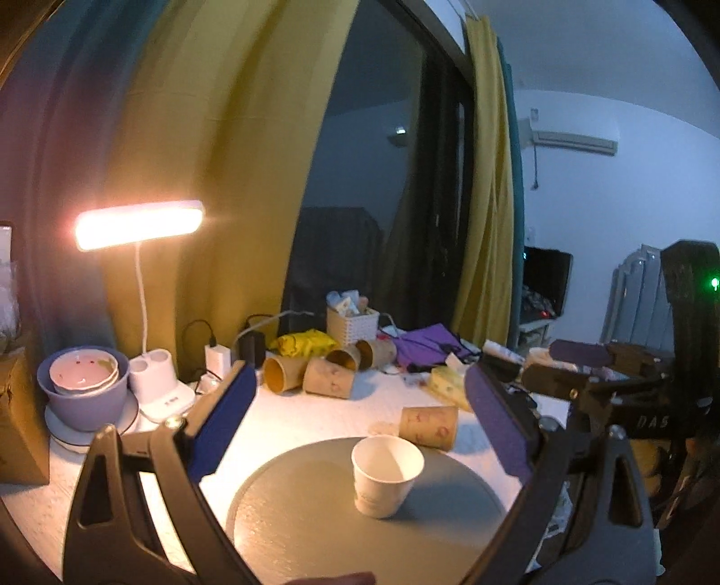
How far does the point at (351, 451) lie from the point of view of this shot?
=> 34.7 cm
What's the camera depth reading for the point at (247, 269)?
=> 48.0 cm
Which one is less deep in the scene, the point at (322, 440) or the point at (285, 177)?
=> The point at (322, 440)
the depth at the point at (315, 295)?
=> 91.8 cm
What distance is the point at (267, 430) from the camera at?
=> 36.7 cm
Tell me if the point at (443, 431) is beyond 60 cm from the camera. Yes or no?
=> No
